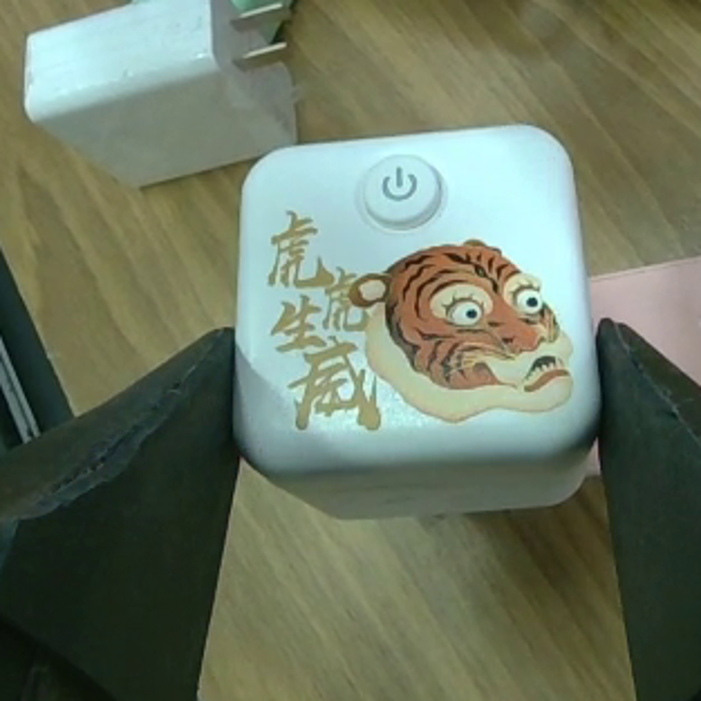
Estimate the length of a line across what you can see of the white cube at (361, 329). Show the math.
True size ≈ 5.5 cm
Edges: (235, 339), (590, 311)
Size in pixels = √((590 − 235)² + (339 − 311)²) = 356 px
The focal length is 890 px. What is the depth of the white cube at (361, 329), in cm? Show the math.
Distance = focal length × true size / size in pixels = 890 × 5.5 / 356 = 13.8 cm
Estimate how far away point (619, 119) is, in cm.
25.1
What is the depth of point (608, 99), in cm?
25.4
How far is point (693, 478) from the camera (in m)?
0.090
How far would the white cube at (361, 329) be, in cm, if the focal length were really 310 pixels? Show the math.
Distance = focal length × true size / size in pixels = 310 × 5.5 / 356 = 4.8 cm
